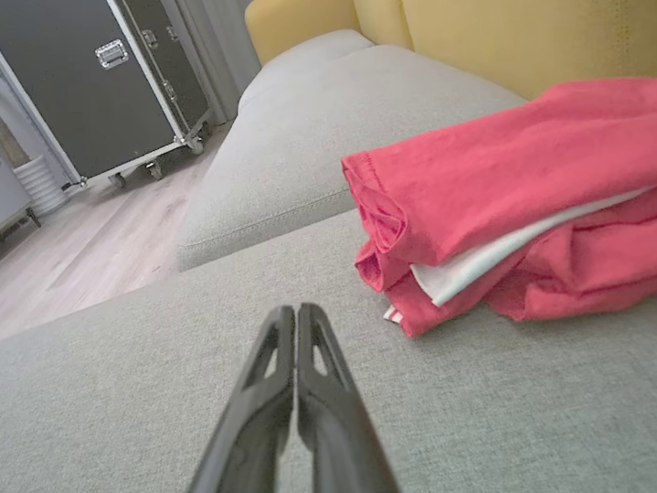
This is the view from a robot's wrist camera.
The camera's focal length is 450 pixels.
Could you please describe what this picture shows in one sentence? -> A gripper points across a light grey sofa with yellow back cushions, where a folded red and white cloth lies, while a black wheeled case stands on the wooden floor in the background.
From the camera, how far is point x=483, y=114, in inches? No need to be exact. -> 24
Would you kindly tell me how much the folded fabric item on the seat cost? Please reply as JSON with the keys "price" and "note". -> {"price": null, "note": "The price can't be told from the photo."}
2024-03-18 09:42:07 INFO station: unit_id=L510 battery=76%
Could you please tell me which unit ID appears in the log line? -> L510
What depth does the camera see the black flight case located at x=90, y=63 at, in inches? No need to be exact. -> 92
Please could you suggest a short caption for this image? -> Red garment on a grey sofa
